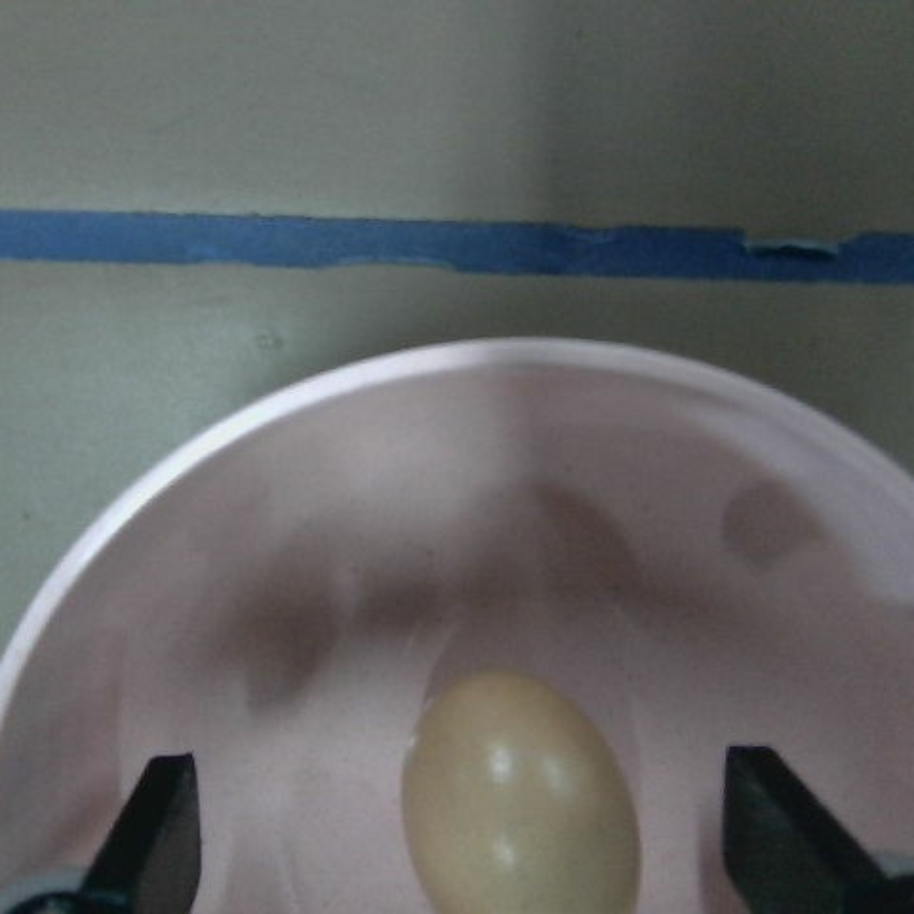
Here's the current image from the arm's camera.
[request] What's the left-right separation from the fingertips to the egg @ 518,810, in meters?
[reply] Right: 0.011m.
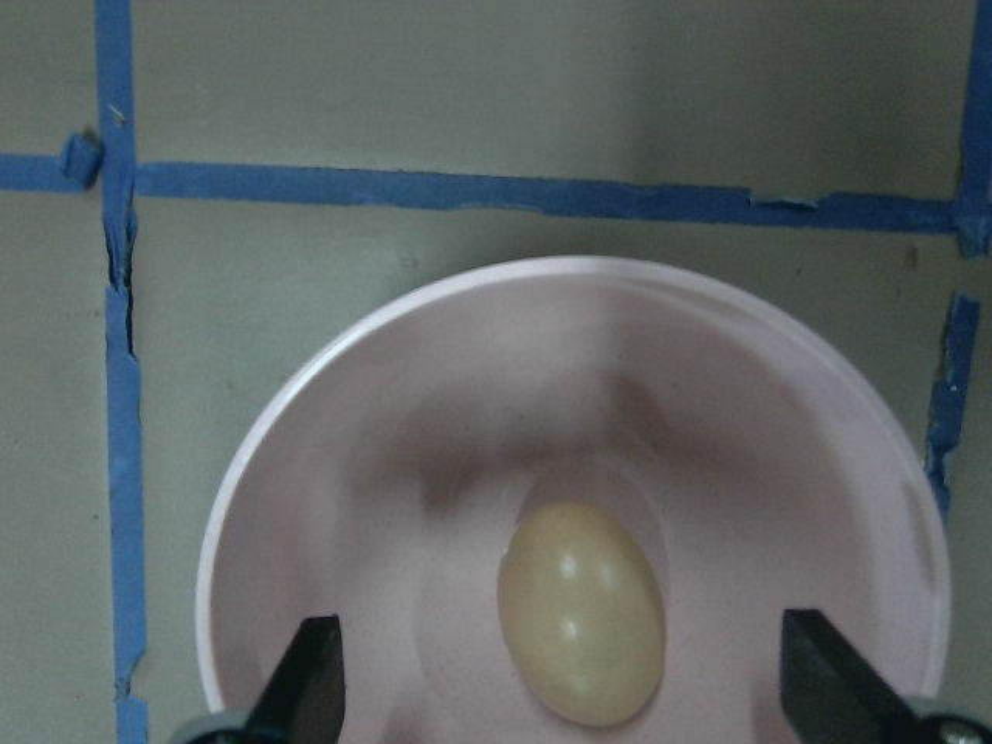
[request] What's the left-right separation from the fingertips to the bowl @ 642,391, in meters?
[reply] Right: 0.026m.
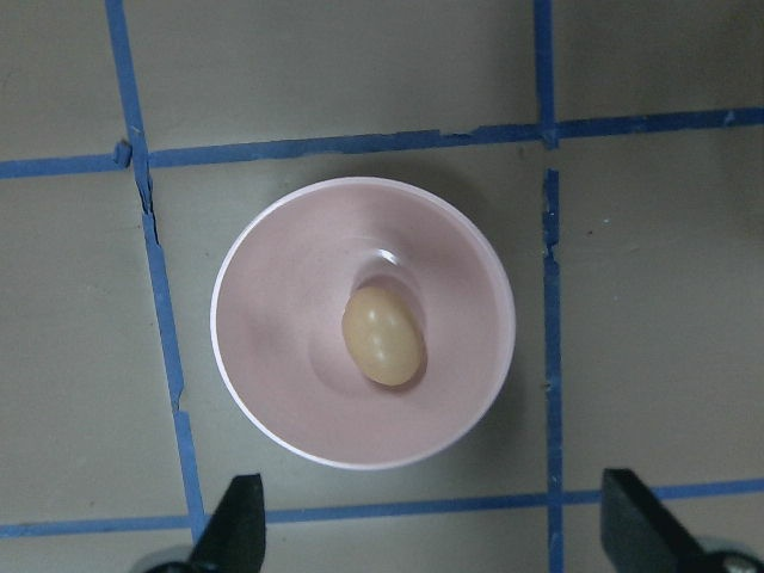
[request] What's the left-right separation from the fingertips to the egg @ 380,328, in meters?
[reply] Left: 0.015m.
